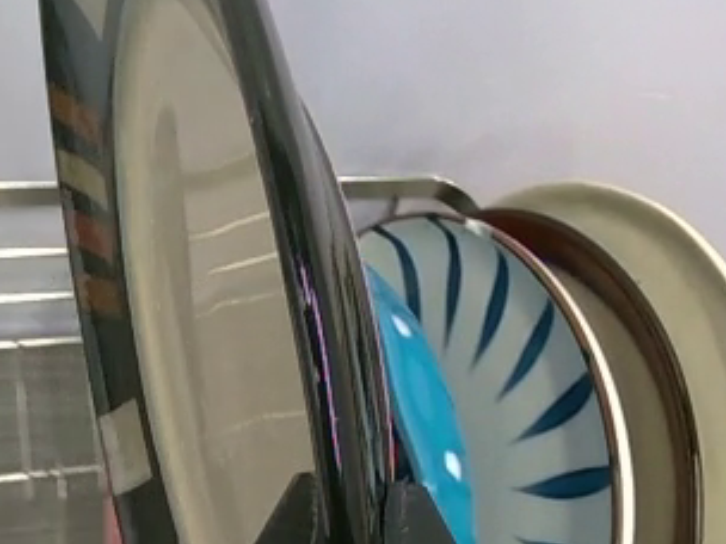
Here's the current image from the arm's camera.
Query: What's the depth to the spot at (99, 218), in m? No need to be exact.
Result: around 0.25 meters
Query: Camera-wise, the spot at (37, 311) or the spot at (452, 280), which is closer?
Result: the spot at (452, 280)
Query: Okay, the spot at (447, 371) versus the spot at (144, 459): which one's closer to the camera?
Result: the spot at (144, 459)
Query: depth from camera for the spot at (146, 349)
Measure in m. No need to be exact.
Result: around 0.26 meters
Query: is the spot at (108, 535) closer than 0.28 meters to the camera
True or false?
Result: false
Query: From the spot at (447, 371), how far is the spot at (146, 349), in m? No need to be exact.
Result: around 0.11 meters
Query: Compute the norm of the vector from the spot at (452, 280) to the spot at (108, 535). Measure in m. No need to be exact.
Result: around 0.19 meters
